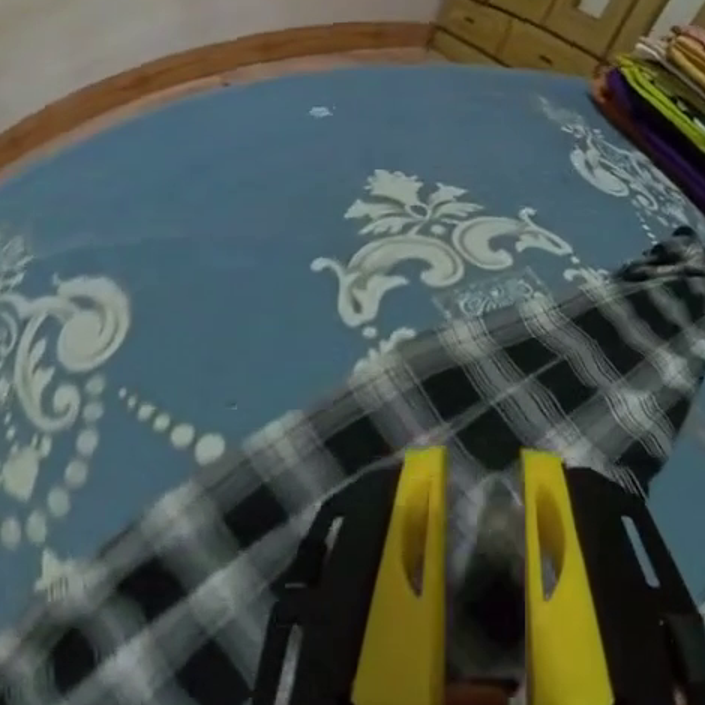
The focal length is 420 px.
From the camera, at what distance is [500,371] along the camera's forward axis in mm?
342

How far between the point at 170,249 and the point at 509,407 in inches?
14.02

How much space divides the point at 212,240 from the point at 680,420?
497mm

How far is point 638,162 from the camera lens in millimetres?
630

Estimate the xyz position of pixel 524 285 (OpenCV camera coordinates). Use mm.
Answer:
(170, -74, 412)

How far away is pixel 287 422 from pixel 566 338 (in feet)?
0.85

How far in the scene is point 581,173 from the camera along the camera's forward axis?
0.56m

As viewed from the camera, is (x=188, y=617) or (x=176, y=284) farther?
(x=176, y=284)

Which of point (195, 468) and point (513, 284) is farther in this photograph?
point (513, 284)

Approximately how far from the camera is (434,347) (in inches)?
13.97

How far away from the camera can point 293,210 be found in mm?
452

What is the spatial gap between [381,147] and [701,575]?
597 millimetres

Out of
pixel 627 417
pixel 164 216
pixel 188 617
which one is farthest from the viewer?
pixel 164 216

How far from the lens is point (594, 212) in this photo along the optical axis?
50.9 centimetres

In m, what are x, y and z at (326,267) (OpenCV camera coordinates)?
(-0.026, -0.079, 0.408)

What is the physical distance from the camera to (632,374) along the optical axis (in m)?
0.35

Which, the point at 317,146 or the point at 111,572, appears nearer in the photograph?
the point at 111,572

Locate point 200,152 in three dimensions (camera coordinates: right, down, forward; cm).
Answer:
(-20.1, -25.5, 51.6)

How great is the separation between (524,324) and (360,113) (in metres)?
0.41

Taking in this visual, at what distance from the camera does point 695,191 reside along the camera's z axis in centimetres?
57.7

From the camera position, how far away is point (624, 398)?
33.4 centimetres

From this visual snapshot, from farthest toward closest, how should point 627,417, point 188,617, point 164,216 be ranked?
point 164,216 → point 627,417 → point 188,617
